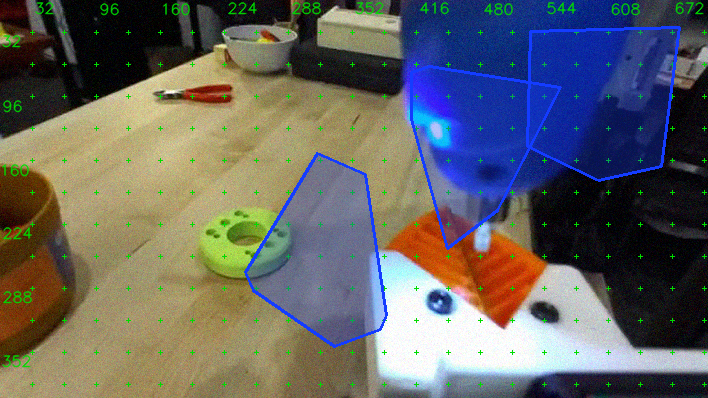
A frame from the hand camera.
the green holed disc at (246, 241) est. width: 85 mm
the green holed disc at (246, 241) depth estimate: 411 mm
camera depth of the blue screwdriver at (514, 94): 72 mm
